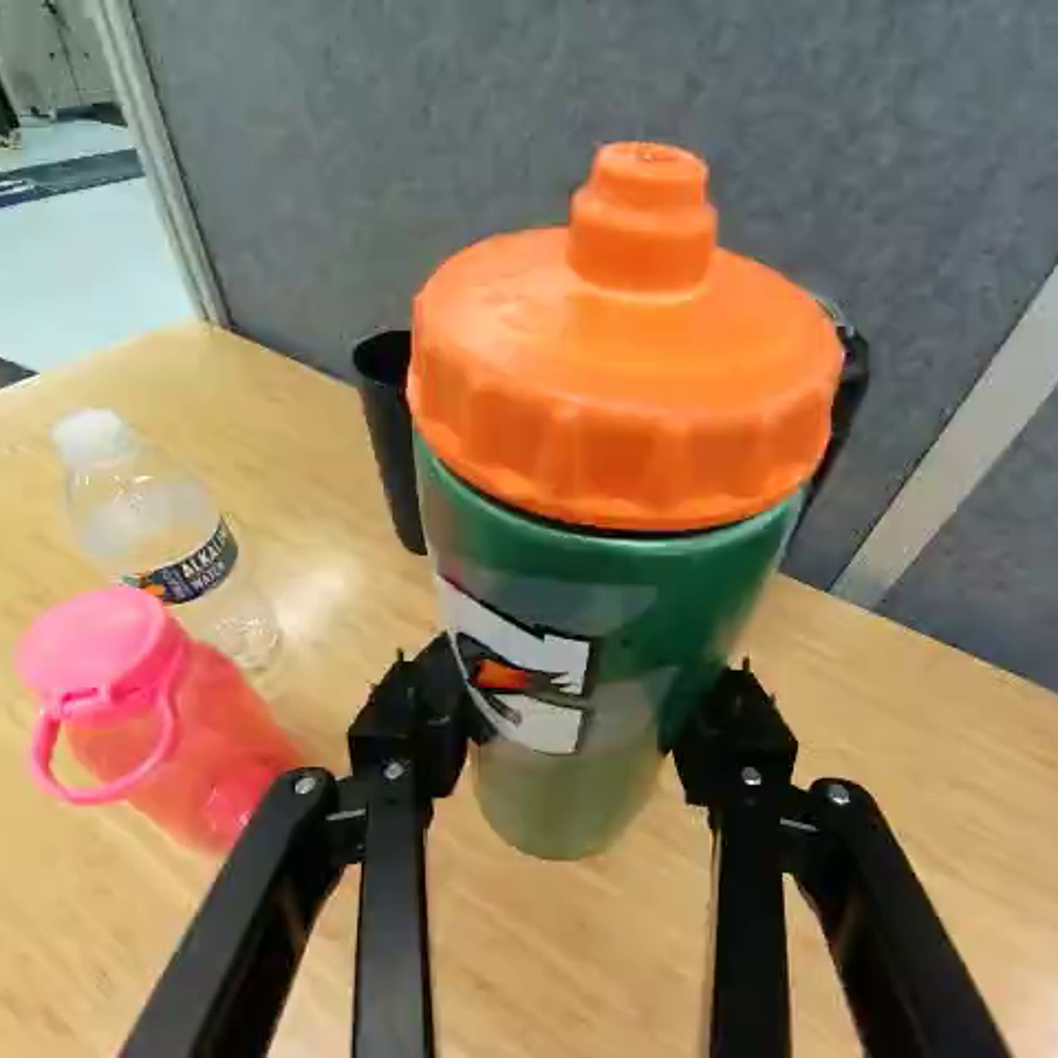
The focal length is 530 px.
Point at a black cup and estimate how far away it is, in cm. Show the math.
Position in the image: (382, 358)
Opposite edges: (380, 334), (395, 532)
Size in the image = sqrt((395 - 380)**2 + (532 - 334)**2) = 199 px
Actual size ~ 15.7 cm
Depth = focal length * actual size / size in the image = 530 * 15.7 / 199 = 41.8 cm
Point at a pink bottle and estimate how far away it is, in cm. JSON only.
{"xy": [162, 717], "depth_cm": 20.2}
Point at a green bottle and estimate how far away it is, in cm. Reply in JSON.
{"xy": [622, 380], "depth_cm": 6.2}
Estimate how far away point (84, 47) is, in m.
4.199
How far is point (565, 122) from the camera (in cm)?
38.1
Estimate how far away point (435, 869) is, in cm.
30.2
